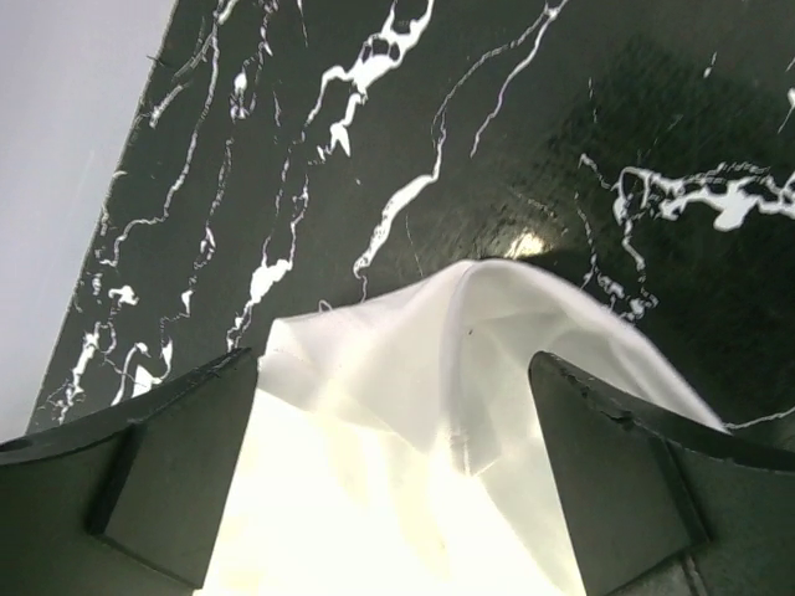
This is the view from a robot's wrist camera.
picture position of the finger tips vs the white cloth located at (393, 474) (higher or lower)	higher
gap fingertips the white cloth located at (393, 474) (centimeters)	5.9
